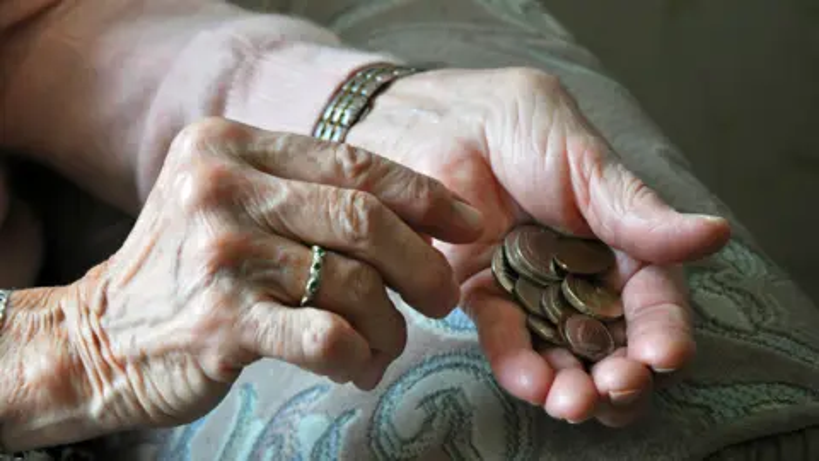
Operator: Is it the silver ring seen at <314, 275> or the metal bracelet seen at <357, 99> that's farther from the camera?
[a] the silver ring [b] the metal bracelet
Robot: b
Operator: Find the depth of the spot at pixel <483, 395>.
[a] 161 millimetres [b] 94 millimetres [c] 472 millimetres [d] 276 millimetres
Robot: c
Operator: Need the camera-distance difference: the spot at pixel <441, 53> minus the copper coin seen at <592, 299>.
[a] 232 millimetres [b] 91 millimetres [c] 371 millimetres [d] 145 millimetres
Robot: d
